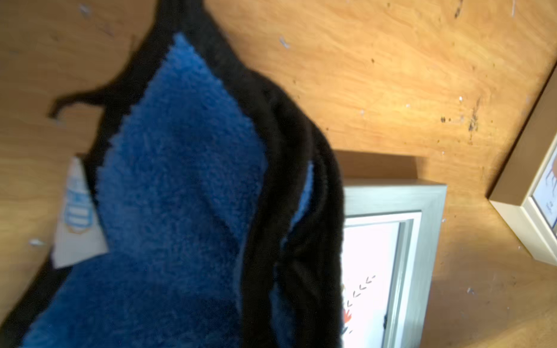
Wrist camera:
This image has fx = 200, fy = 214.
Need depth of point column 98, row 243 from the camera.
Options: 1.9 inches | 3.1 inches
3.1 inches
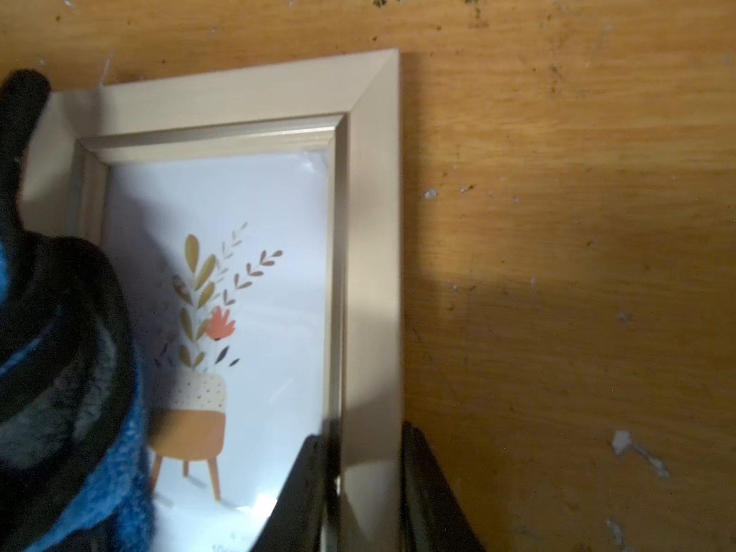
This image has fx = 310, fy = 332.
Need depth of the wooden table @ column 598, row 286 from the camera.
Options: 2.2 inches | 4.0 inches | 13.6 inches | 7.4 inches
4.0 inches
